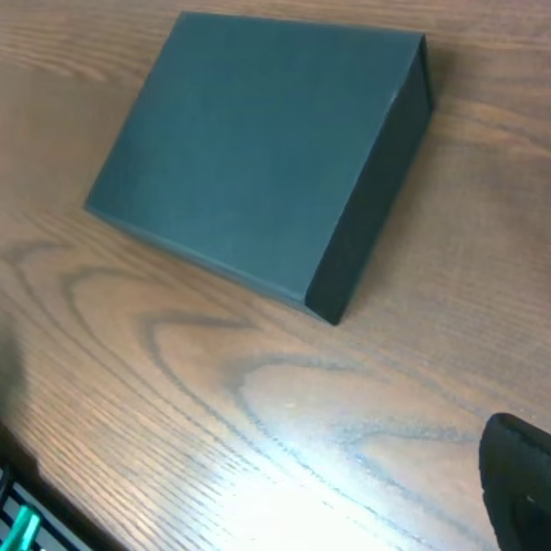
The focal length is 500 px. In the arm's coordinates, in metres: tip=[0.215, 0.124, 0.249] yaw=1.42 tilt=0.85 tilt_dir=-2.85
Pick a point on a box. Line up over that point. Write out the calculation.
Box: pixel (264, 150)
Spot straight below the gripper: (413, 444)
Offset right in the image ≈ -0.063 m
Offset up in the image ≈ 0.185 m
Image right, in the arm's axes = (cos(yaw), sin(yaw)) = (cos(1.42), sin(1.42)) = (0.150, 0.989)
Image up, in the arm's axes = (-sin(yaw), cos(yaw)) = (-0.989, 0.150)
Move = offset right × image right + offset up × image up = -0.063 × (0.150, 0.989) + 0.185 × (-0.989, 0.150) = (-0.192, -0.035) m
New position = tip + move = (0.215, 0.124) + (-0.192, -0.035) = (0.023, 0.089) m
Distance to move = √((-0.192)² + (-0.035)²) = 0.195 m
Lined up already (within 0.02 m)? 0.195 ≥ 0.02, so no
